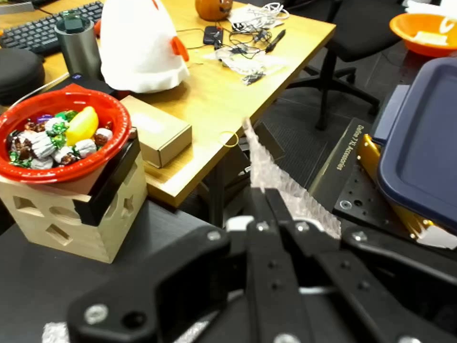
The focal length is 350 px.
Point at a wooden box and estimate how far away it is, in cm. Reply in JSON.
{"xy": [74, 216], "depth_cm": 45.4}
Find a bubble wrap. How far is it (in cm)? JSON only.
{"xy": [269, 177], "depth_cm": 16.9}
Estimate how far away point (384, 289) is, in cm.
8.8
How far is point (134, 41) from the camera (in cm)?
65.6
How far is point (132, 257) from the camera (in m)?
0.506
